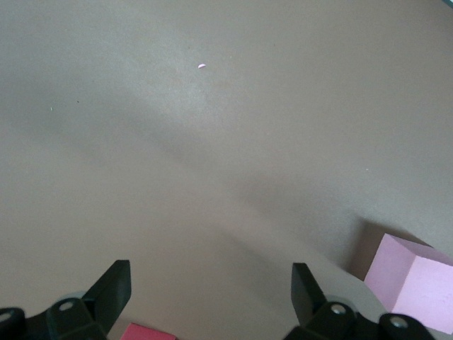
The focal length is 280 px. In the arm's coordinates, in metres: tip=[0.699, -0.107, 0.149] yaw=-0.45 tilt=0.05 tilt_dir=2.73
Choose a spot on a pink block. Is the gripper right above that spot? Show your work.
Pink block: at (409, 276)
Going straight down, the gripper lands at: (226, 215)
Offset right in the picture ~ 0.172 m
Offset up in the picture ~ -0.045 m
Picture right, in the arm's axes = (cos(yaw), sin(yaw)) = (cos(-0.45), sin(-0.45)) = (0.900, -0.435)
Picture up, in the arm's axes = (-sin(yaw), cos(yaw)) = (0.435, 0.900)
Move = offset right * picture right + offset up * picture up = 0.172 * (0.900, -0.435) + (-0.045) * (0.435, 0.900) = (0.135, -0.115) m
Target = tip + move = (0.699, -0.107) + (0.135, -0.115) = (0.834, -0.222) m
Distance to move = sqrt(0.135**2 + (-0.115)**2) = 0.177 m
Lined up (within 0.02 m)? 0.177 >= 0.02, so no
